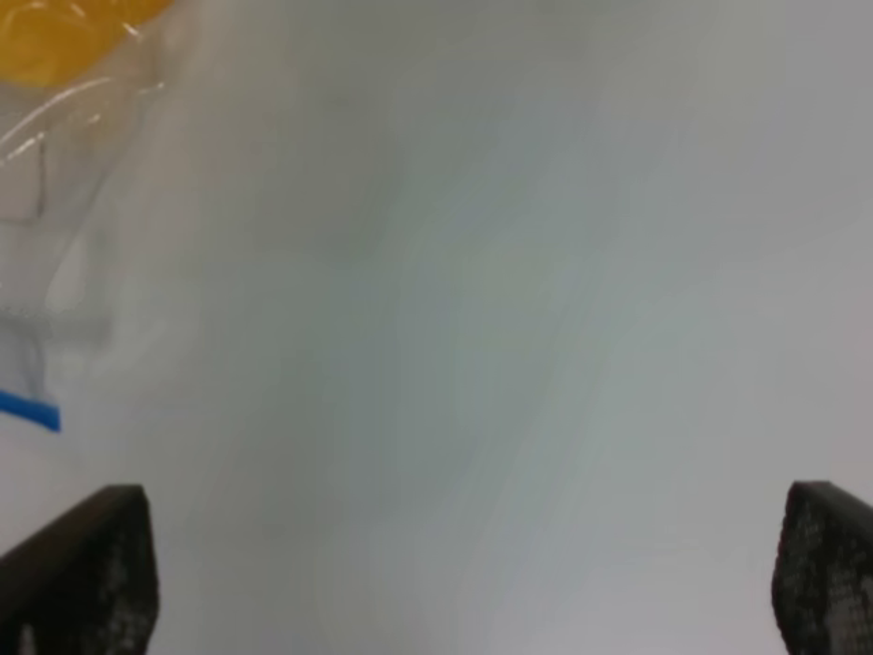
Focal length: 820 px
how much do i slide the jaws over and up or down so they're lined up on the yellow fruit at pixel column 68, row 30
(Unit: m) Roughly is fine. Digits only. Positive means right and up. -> [-0.14, 0.06]
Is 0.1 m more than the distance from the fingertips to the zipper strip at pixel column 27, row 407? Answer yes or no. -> no
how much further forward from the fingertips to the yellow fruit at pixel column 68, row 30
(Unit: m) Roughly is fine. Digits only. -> 0.24
